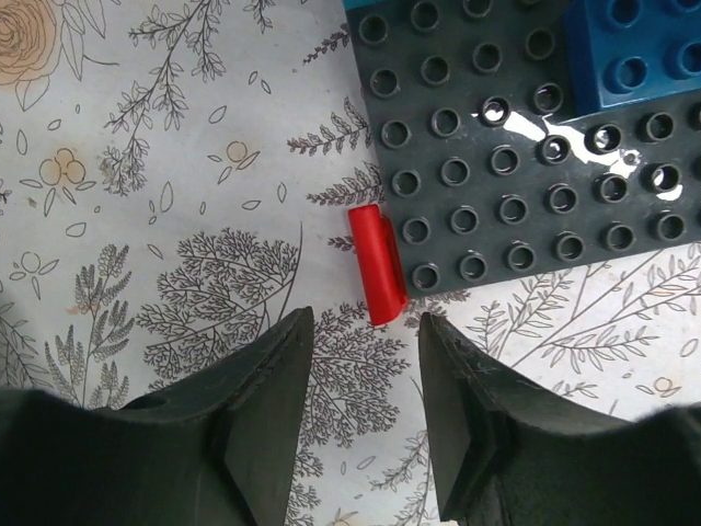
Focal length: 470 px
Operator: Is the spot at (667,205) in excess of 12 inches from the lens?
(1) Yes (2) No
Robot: 2
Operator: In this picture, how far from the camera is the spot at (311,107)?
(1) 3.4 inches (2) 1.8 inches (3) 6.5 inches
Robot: 3
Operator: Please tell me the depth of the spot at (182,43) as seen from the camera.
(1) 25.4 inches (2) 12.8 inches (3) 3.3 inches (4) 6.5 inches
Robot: 4
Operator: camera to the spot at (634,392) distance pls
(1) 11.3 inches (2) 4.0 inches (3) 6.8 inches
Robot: 3
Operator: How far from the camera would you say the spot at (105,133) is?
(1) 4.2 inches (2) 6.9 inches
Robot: 2
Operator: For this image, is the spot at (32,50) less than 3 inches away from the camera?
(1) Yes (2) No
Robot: 2
